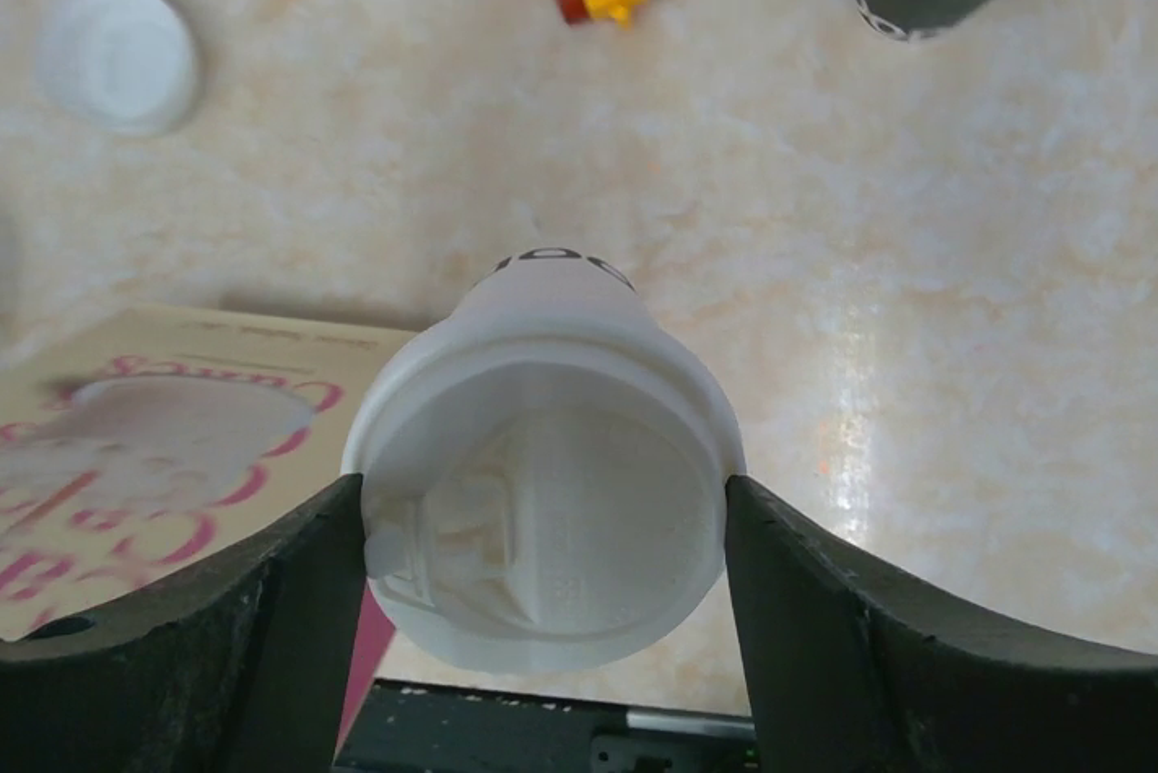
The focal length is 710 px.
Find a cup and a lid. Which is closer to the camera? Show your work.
Cup: at (542, 448), depth ≈ 13.6 cm
Lid: at (116, 49), depth ≈ 44.1 cm
Compare the depths: 13.6 < 44.1
Closer: cup
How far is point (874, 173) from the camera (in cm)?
38.2
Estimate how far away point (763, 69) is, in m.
0.387
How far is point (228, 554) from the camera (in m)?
0.095
